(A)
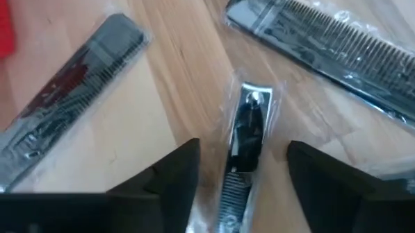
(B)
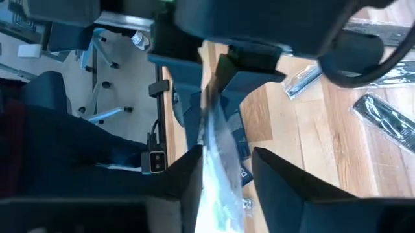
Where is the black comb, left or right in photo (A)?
Right.
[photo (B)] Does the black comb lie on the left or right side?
Right.
